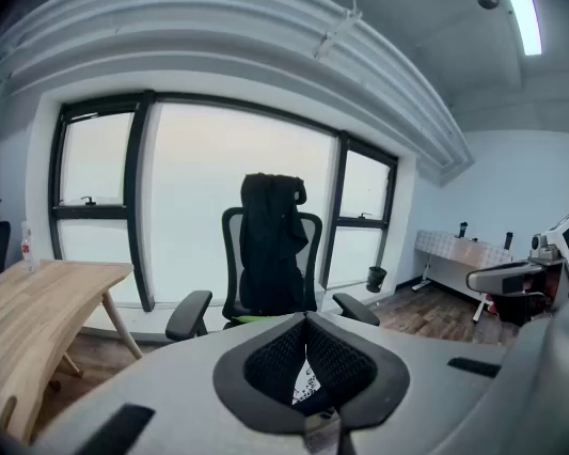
farther from camera: point (188,142) than point (318,184)?
Answer: No
Which object, point (230,325) or point (384,300), has more distance to the camera?
Answer: Point (384,300)
Which one is farther, camera-wise: point (220,127) or point (439,262)?
Answer: Point (439,262)
What's the camera's distance to point (222,240)? A rough figure will do.
Answer: Around 1.3 metres
What's the distance between point (230,325) and point (188,142)? A rough figure will do.
Answer: Around 1.2 metres
